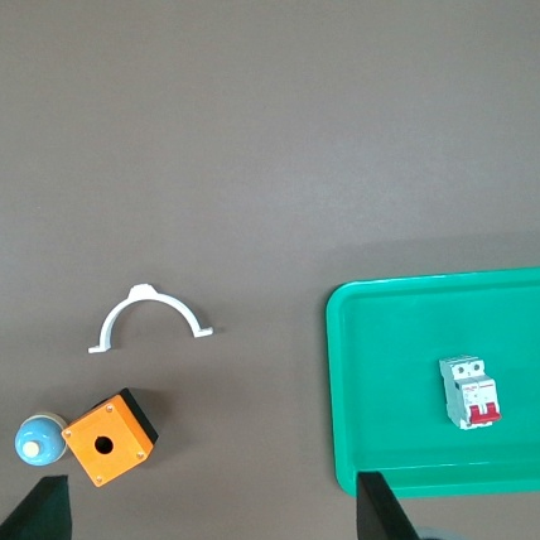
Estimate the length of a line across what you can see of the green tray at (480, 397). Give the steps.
True size ≈ 26.3 cm
Endpoints: (473, 273), (486, 492)
Size in the image = √((486 − 473)² + (492 − 273)²) = 219 px
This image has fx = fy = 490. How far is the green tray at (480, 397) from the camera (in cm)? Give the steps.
Depth = focal length × true size / size in the image = 490 × 26.3 / 219 = 58.8 cm
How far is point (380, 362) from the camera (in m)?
0.590
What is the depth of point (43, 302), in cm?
60.2
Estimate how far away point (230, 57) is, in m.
0.557
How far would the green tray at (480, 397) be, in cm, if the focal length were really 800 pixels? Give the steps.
Depth = focal length × true size / size in the image = 800 × 26.3 / 219 = 96.1 cm
